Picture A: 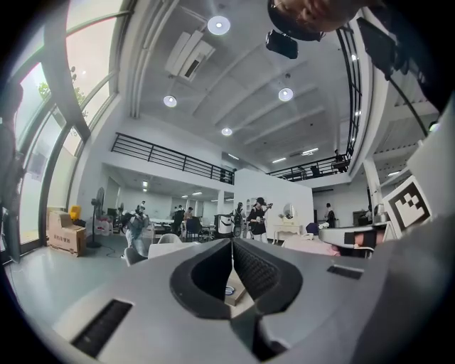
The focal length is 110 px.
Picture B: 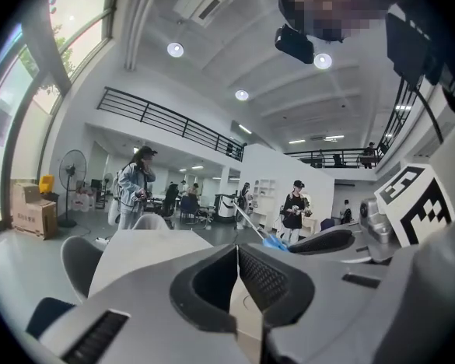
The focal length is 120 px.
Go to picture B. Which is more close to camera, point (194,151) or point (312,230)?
point (312,230)
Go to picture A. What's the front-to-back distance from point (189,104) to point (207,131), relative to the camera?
1.27 m
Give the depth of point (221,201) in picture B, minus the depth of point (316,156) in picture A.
-2.73 m
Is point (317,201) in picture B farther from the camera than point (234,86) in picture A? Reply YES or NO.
NO
